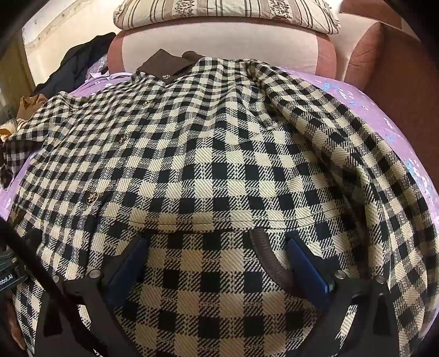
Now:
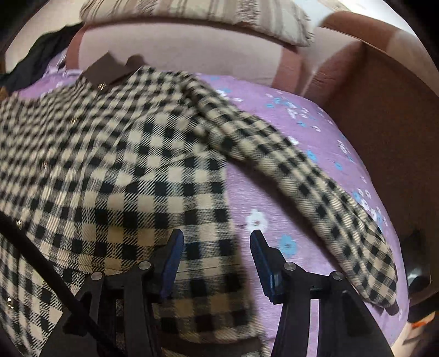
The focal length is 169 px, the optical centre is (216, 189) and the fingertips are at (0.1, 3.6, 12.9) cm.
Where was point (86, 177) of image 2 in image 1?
[191, 139]
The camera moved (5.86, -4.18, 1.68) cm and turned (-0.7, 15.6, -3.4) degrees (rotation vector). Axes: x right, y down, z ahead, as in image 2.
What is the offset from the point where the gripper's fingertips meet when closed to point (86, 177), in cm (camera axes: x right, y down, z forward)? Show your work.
Match in image 1: (191, 139)
Lens distortion: too large to triangulate
Estimated depth ≈ 13.5 cm
Right of the camera ≈ -13.2 cm
Down from the camera ≈ -1.2 cm
Offset = (right, down, depth) - fingertips = (-13.2, -1.2, 13.5) - (0.1, 3.6, 12.9) = (-13.3, -4.8, 0.6) cm
Is that point where the fingertips would close? no
